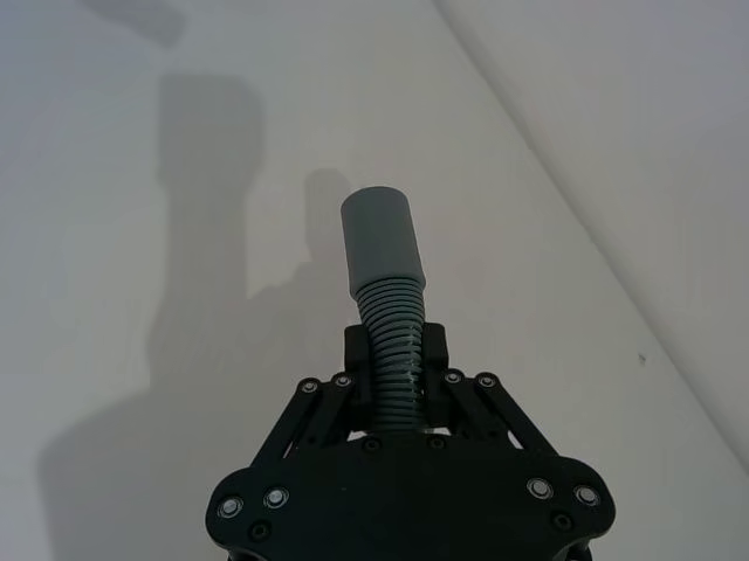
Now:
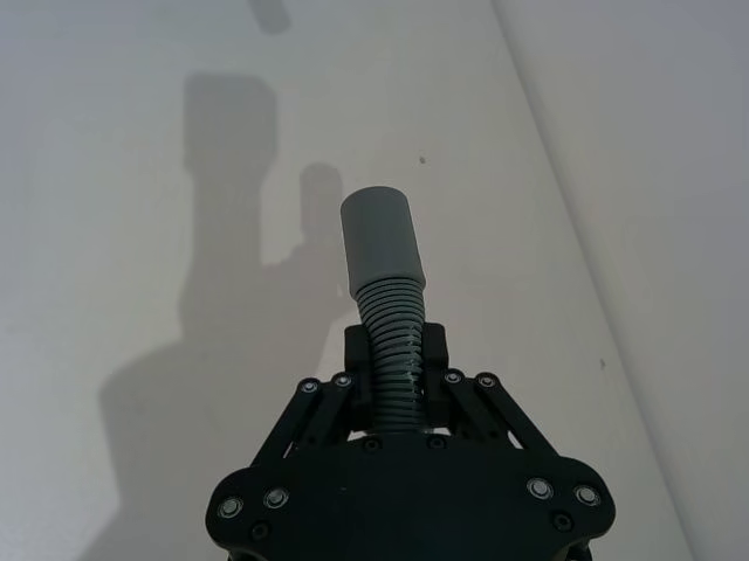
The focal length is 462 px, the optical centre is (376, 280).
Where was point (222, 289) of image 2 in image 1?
[98, 473]
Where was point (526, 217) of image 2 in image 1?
[496, 220]
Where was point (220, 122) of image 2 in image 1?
[33, 236]
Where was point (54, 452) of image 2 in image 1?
out of view
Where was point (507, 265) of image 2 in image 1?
[488, 288]
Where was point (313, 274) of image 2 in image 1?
[228, 400]
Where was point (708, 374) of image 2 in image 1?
out of view
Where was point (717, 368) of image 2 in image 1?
out of view
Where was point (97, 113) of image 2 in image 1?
out of view
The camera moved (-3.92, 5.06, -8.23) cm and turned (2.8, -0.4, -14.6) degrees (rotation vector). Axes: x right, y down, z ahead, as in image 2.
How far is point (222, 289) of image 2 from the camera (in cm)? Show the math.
In image 1: (98, 473)
Lens distortion: small
Without the rotation = (98, 473) rotated by (-2.8, 0.4, 14.6) degrees = (54, 421)
Shift in x = 54 − 222 = -168 px
Pixels from centre = 54 − 376 = -322 px
Depth = (focal length × move right − pixels from centre × move ahead) ÷ shift = (462 × (-3.92) − (-322) × (-8.23)) ÷ (-168) = (-1811.04 − 2650.06) ÷ (-168) = -4461.1 ÷ (-168) = 26.6 cm
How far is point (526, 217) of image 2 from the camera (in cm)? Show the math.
In image 1: (496, 220)
Lens distortion: small
Without the rotation = (496, 220) rotated by (-2.8, 0.4, 14.6) degrees = (507, 275)
Shift in y = 275 − 217 = 58 px
Pixels from centre = 275 − 280 = -5 px
Depth = (focal length × move down − pixels from centre × move ahead) ÷ shift = (462 × 5.06 − (-5) × (-8.23)) ÷ 58 = (2337.72 − 41.15) ÷ 58 = 2296.57 ÷ 58 = 39.6 cm
